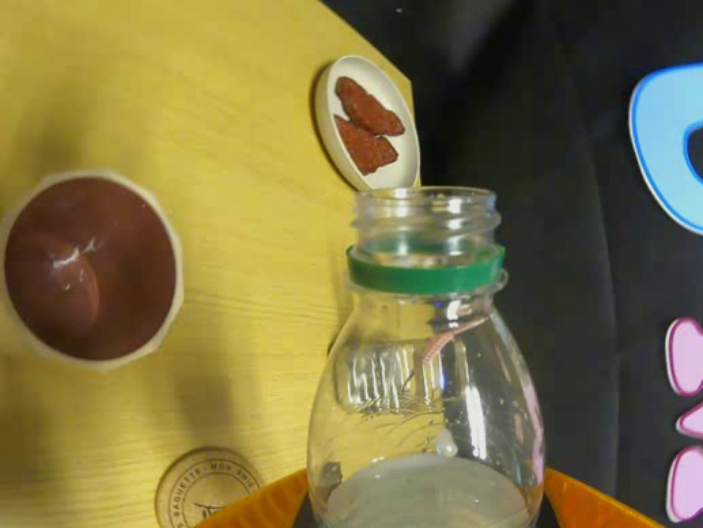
Input: I want to know how far the wooden table located at <127, 27> is from the camera. In centimeters, please.
Output: About 28.4 cm from the camera.
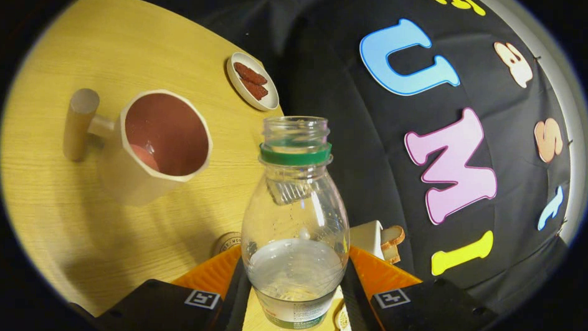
Input: I want to know how far the small dish located at <253, 81> is from the camera. In centimeters, please.
Output: About 52.9 cm from the camera.
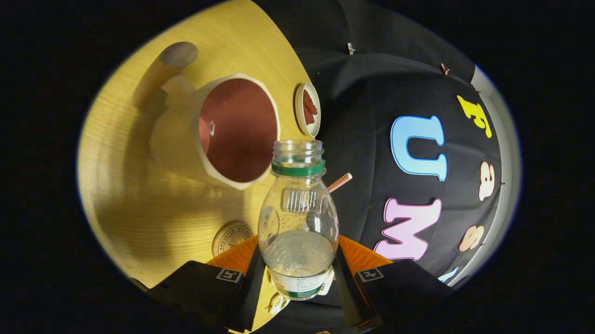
Input: I want to know how far the bottle located at <298, 222> is from the camera. In centimeters, please.
Output: About 8.8 cm from the camera.
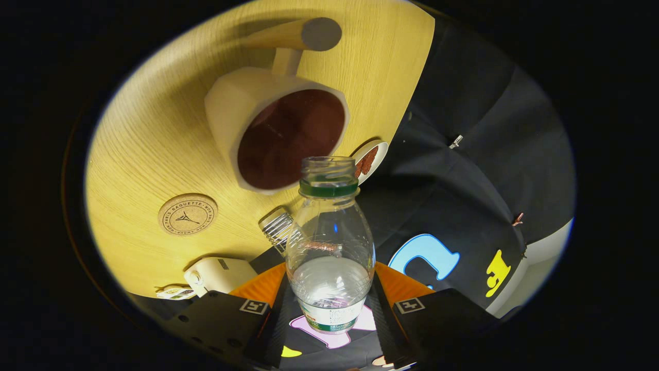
Input: I want to know how far the black booth cloth located at <473, 170> is from the camera. In centimeters, please.
Output: About 74.9 cm from the camera.
